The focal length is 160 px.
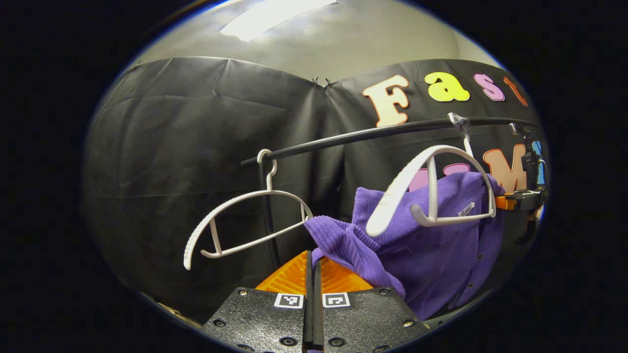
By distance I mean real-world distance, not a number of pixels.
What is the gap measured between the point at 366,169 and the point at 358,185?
9.2cm

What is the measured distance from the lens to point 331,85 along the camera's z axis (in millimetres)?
932

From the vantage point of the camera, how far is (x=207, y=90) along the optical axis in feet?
1.304

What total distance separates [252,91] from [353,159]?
1.969ft

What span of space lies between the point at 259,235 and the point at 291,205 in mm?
169

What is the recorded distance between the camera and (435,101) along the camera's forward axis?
0.464 m

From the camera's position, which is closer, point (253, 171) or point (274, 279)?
point (274, 279)

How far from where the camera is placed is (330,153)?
0.748 meters

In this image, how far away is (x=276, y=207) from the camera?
0.522 m

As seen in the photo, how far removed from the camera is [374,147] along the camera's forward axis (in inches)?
27.32

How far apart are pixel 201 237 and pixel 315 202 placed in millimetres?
453

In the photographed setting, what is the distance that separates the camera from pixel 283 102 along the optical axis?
652mm

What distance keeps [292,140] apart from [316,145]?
418 mm

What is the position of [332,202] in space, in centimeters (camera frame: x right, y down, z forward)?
(8.8, 12.4, 70.9)

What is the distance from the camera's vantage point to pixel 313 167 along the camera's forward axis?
2.184ft

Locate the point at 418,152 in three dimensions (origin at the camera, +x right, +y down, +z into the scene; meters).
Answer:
(0.437, -0.124, 0.541)

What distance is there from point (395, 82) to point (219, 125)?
33.13 inches

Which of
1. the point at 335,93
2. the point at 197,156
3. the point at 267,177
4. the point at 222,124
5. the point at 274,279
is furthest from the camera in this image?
the point at 335,93

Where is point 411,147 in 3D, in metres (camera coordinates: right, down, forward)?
(0.416, -0.151, 0.566)

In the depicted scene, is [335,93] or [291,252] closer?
[291,252]

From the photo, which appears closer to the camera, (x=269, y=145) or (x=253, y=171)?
(x=253, y=171)

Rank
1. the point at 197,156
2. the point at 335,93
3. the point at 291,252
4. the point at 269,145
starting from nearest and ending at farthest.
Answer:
the point at 197,156 → the point at 291,252 → the point at 269,145 → the point at 335,93

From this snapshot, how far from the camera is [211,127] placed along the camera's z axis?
0.406m
